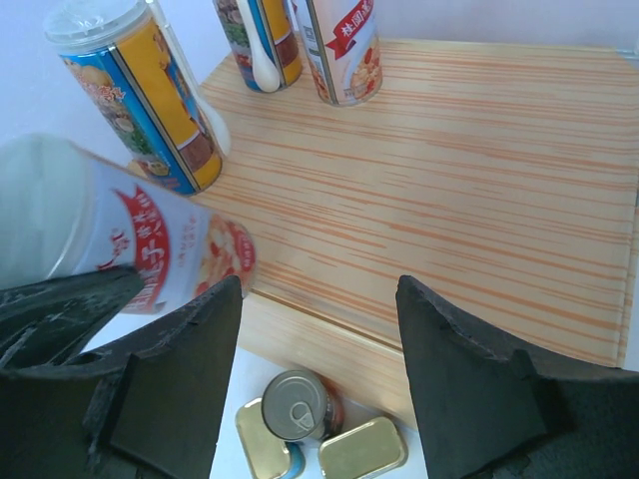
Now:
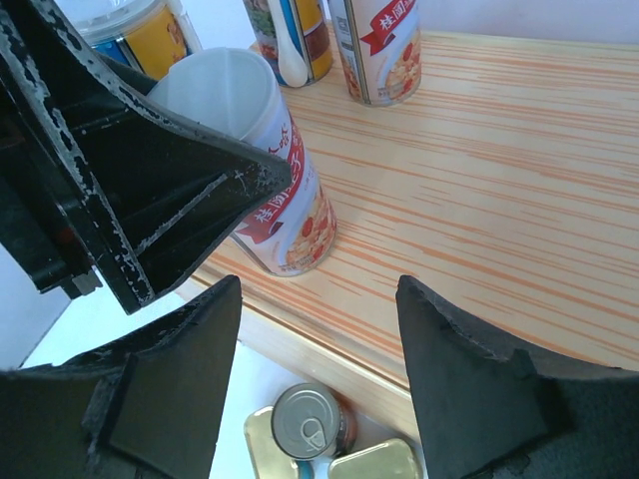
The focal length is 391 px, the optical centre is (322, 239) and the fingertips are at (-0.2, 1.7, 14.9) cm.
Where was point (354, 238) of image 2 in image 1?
[329, 219]
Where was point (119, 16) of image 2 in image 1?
[110, 28]
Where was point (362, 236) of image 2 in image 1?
[336, 217]
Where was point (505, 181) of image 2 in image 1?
[457, 163]
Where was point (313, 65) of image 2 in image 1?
[284, 71]
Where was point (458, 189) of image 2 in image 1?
[418, 172]
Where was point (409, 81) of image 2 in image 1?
[372, 82]
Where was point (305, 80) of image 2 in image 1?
[277, 85]
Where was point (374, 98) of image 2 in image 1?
[341, 98]
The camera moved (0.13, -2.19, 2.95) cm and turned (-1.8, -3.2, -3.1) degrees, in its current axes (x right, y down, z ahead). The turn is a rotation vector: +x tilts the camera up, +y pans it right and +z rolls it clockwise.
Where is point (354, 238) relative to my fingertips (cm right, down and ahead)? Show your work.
In image 1: (329, 219)
Lens distortion: small
Without the rotation = (329, 219) rotated by (1.8, 3.2, 3.1) degrees = (352, 208)
Parallax in y = 208 - 238 = -30 px
Pixels from centre = 208 - 239 = -31 px
Depth = (focal length × move down - pixels from centre × move ahead) / parallax = (391 × (-2.19) - (-31) × 2.95) / (-30) = (-856.29 - (-91.45)) / (-30) = -764.84 / (-30) = 25.5 cm
Right of the camera = (x - centre x) × depth / focal length = (354 - 322) × 25.5 / 391 = 2.1 cm
Down from the camera = (y - centre y) × depth / focal length = (238 - 239) × 25.5 / 391 = -0.1 cm
Offset = (right, down, depth) - fingertips = (2.1, -0.1, 25.5) - (-0.2, 1.7, 14.9) = (2.3, -1.8, 10.6) cm
Is that point where the fingertips would close? no
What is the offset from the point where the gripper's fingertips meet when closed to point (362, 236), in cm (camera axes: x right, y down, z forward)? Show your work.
In image 1: (336, 217)
Lens distortion: small
Without the rotation = (336, 217) rotated by (1.8, 3.2, 3.1) degrees = (359, 206)
Parallax in y = 206 - 236 = -30 px
Pixels from centre = 206 - 239 = -33 px
Depth = (focal length × move down - pixels from centre × move ahead) / parallax = (391 × (-2.19) - (-33) × 2.95) / (-30) = (-856.29 - (-97.35)) / (-30) = -758.94 / (-30) = 25.3 cm
Right of the camera = (x - centre x) × depth / focal length = (362 - 322) × 25.3 / 391 = 2.6 cm
Down from the camera = (y - centre y) × depth / focal length = (236 - 239) × 25.3 / 391 = -0.2 cm
Offset = (right, down, depth) - fingertips = (2.6, -0.2, 25.3) - (-0.2, 1.7, 14.9) = (2.8, -1.9, 10.4) cm
Is that point where the fingertips would close? no
